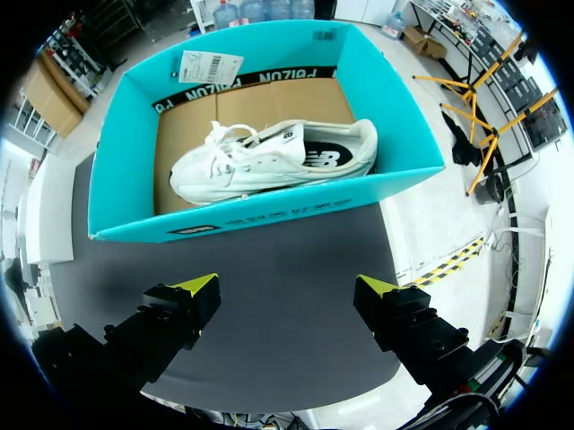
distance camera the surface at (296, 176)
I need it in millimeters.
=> 194 mm.
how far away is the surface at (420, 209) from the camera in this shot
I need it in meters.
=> 1.084 m.
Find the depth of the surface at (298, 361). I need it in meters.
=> 0.249 m.
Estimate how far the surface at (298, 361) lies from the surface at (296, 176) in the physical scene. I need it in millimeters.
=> 299 mm.
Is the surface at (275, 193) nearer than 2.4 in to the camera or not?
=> No.
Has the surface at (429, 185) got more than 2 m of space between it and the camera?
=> No.
